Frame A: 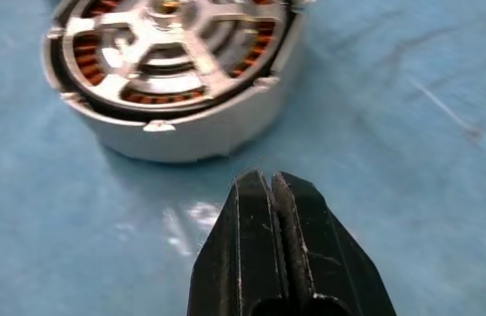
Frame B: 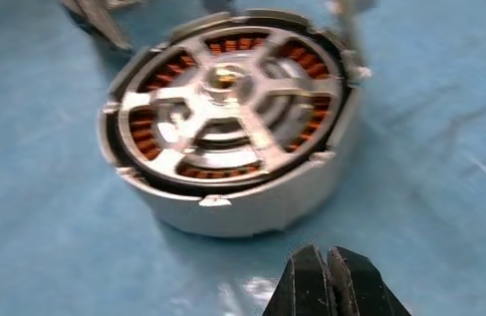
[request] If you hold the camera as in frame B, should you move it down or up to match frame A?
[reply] down
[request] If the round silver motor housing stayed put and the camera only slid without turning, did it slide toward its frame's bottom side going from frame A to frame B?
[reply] no
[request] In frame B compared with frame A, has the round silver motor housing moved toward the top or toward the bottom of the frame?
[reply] toward the bottom
